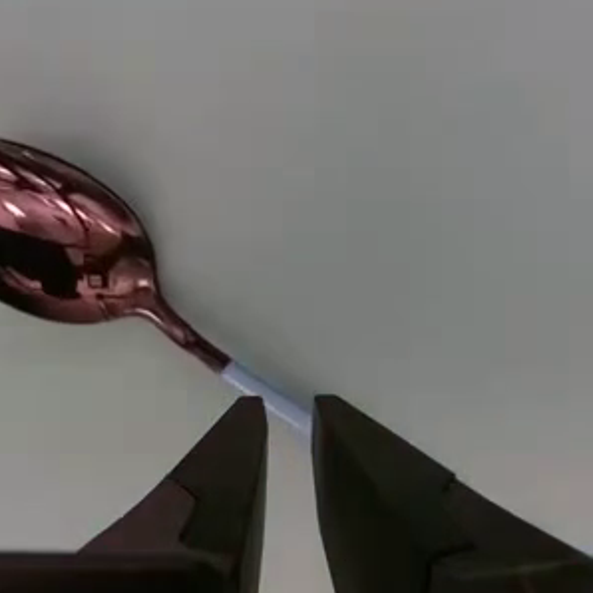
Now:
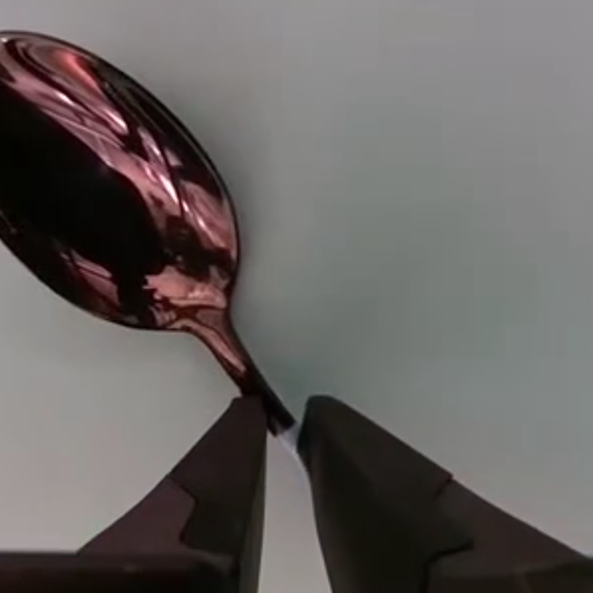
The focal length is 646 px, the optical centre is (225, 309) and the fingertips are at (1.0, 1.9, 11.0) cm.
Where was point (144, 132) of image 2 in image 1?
[25, 171]
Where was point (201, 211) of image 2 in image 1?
[98, 214]
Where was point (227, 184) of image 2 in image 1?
[112, 187]
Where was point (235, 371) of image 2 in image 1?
[181, 339]
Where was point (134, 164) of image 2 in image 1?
[32, 199]
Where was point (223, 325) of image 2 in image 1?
[158, 303]
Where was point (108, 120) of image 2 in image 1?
out of view
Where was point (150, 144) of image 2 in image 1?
[34, 179]
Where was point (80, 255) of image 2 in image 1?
[27, 278]
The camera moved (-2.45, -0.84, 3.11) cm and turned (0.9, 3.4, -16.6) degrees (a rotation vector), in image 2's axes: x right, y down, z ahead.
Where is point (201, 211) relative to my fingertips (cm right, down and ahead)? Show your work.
Match in image 1: (98, 214)
Lens distortion: small
Corrected for the turn = (98, 214) rotated by (-0.9, -3.4, 16.6) degrees = (90, 185)
Disparity in x = 90 - 201 = -111 px
Pixels from centre = 90 - 225 = -135 px
Depth = (focal length · move right - pixels from centre · move ahead) / disparity = (646 · (-2.45) - (-135) · 3.11) / (-111) = (-1582.7 - (-419.85)) / (-111) = -1162.85 / (-111) = 10.5 cm
Right of the camera = (x - centre x) · depth / focal length = (201 - 225) · 10.5 / 646 = -0.4 cm
Down from the camera = (y - centre y) · depth / focal length = (211 - 309) · 10.5 / 646 = -1.6 cm
From the fingertips = (right, down, depth) - fingertips = (-0.4, -1.6, 10.5) - (1.0, 1.9, 11.0) = (-1.4, -3.5, -0.5) cm
Between the fingers? no
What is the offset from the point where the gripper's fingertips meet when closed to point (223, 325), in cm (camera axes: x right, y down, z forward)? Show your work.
Match in image 1: (158, 303)
Lens distortion: small
Corrected for the turn = (158, 303) rotated by (-0.9, -3.4, 16.6) degrees = (123, 288)
Disparity in x = 123 - 223 = -100 px
Pixels from centre = 123 - 225 = -102 px
Depth = (focal length · move right - pixels from centre · move ahead) / disparity = (646 · (-2.45) - (-102) · 3.11) / (-100) = (-1582.7 - (-317.22)) / (-100) = -1265.48 / (-100) = 12.7 cm
Right of the camera = (x - centre x) · depth / focal length = (223 - 225) · 12.7 / 646 = 0.0 cm
Down from the camera = (y - centre y) · depth / focal length = (325 - 309) · 12.7 / 646 = 0.3 cm
From the fingertips = (right, down, depth) - fingertips = (0.0, 0.3, 12.7) - (1.0, 1.9, 11.0) = (-1.0, -1.6, 1.7) cm
Between the fingers? no
